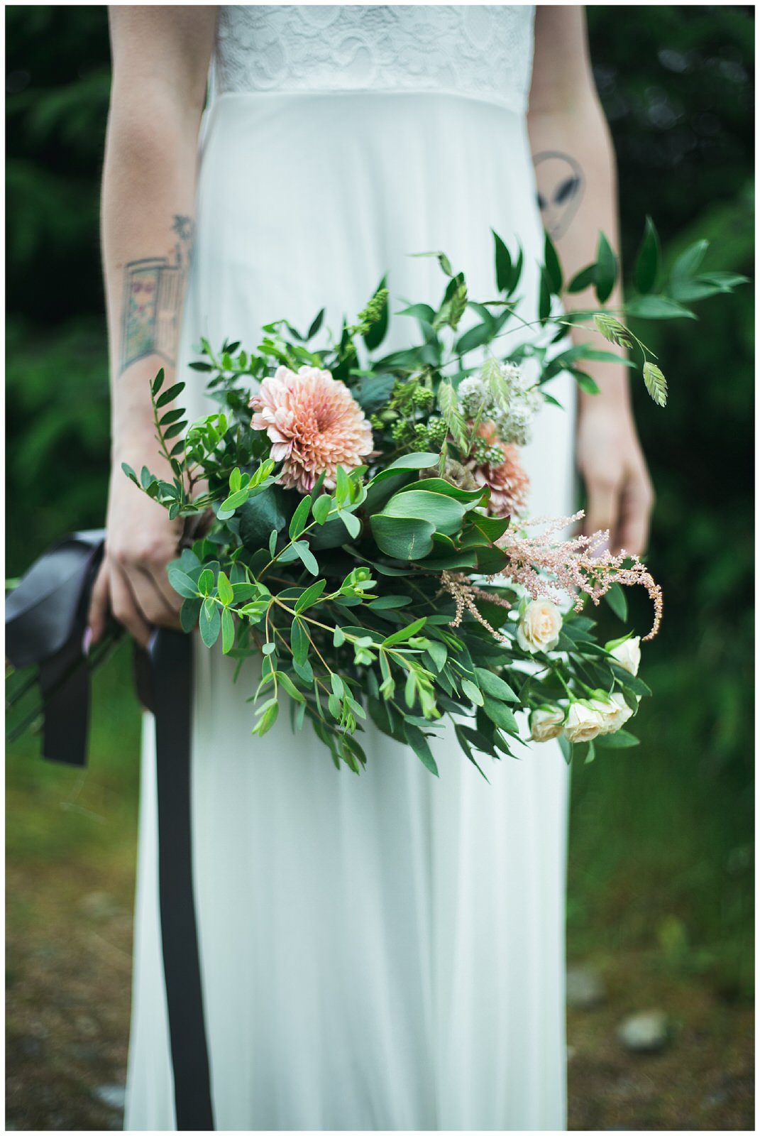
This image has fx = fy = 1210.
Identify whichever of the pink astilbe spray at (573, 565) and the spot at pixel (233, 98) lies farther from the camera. The spot at pixel (233, 98)
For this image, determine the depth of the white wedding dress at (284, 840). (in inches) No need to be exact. 41in
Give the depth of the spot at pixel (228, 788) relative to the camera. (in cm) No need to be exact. 106cm
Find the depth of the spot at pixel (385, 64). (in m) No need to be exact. 1.03m
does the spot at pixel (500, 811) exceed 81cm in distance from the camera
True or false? True
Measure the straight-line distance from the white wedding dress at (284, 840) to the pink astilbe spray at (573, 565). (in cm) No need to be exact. 40cm
